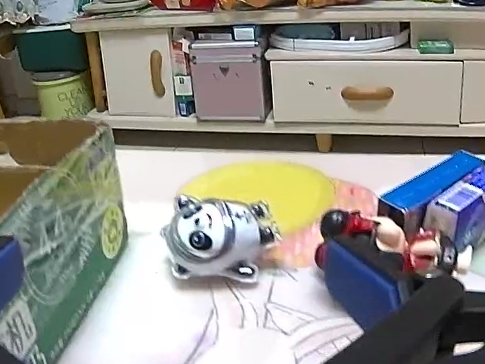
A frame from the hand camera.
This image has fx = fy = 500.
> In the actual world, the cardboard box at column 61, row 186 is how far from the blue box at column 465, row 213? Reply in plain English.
It comes to 25.2cm.
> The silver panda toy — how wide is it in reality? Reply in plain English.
I'd say 5.1cm.
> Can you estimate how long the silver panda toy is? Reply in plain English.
About 7.5cm, I think.
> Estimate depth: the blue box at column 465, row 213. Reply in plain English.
28.1cm or so.
